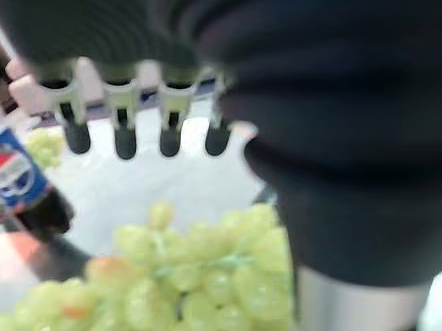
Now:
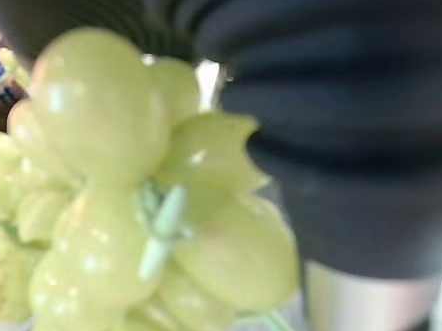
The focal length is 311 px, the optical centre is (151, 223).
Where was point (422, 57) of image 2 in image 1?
on the gripper
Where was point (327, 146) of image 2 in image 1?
on the gripper
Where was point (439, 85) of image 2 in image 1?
on the gripper
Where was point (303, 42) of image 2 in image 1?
on the gripper
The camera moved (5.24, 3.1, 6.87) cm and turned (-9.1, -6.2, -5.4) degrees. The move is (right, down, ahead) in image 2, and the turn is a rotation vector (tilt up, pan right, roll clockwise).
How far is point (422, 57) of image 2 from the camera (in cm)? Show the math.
Same point in image 1: it moves with the camera, so can't triangulate
Estimated depth ≈ 4.1 cm
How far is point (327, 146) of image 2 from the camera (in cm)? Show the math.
Same point in image 1: it moves with the camera, so can't triangulate
Estimated depth ≈ 5.1 cm
